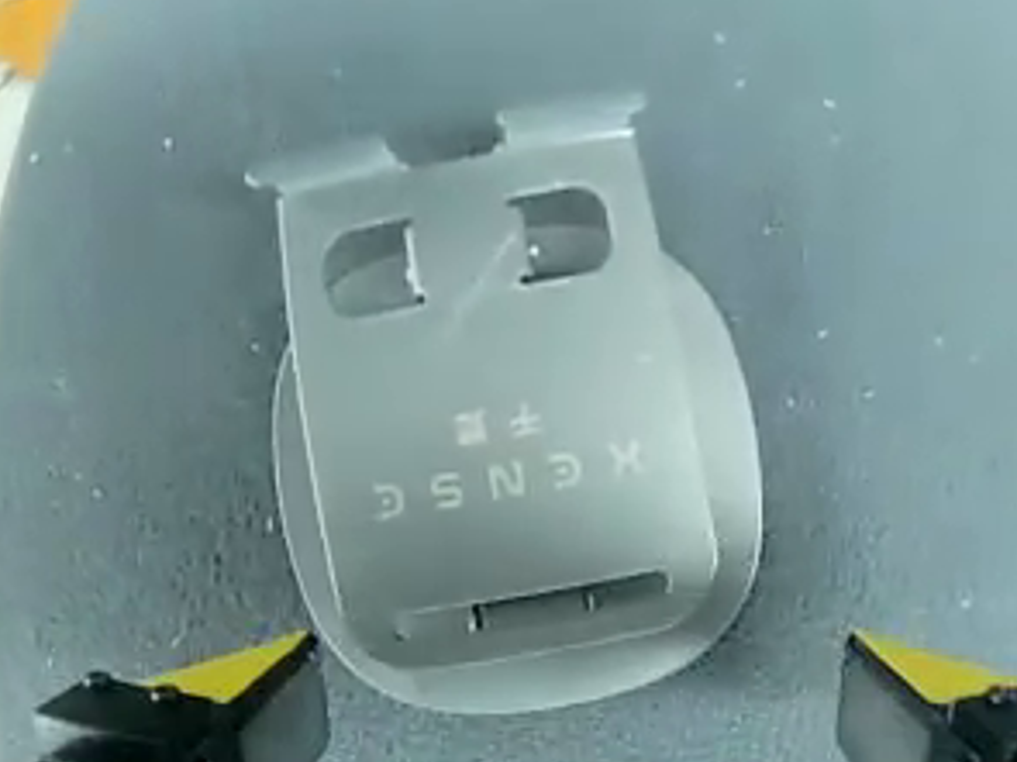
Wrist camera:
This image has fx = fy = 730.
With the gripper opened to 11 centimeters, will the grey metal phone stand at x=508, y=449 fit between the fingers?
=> yep
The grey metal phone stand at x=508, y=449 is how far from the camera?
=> about 10.7 centimeters
